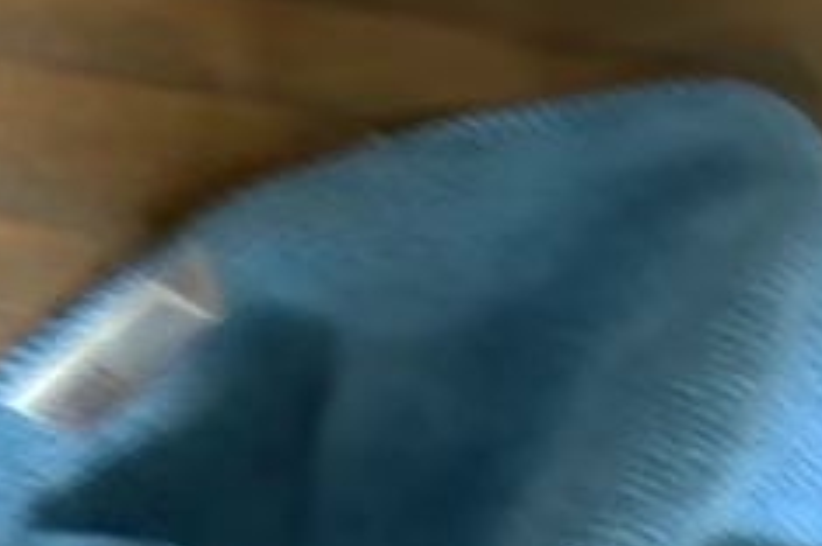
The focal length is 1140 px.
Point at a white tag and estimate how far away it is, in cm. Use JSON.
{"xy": [124, 351], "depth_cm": 15.4}
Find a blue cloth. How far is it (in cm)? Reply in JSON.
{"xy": [627, 355], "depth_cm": 15.0}
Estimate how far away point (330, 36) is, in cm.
15.2
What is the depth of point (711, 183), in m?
0.15
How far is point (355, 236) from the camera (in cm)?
15.5
